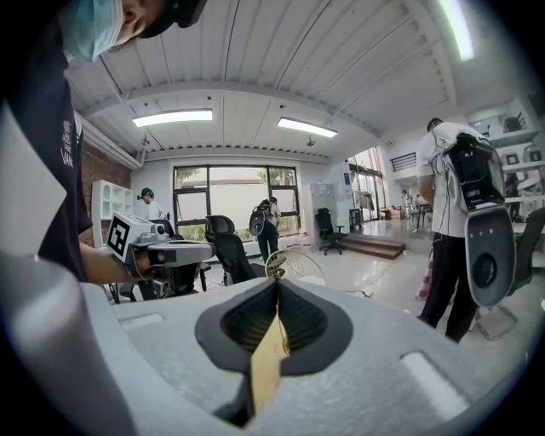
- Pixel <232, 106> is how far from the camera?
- About 1.79 metres
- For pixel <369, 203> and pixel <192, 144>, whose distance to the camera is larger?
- Pixel <369, 203>
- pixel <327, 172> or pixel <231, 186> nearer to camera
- Pixel <231, 186>
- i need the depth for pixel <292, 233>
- About 4.12 metres
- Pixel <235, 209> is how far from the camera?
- About 3.62 metres
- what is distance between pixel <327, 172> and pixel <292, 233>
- About 2.53 metres
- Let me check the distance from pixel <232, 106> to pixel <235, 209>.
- About 2.54 metres
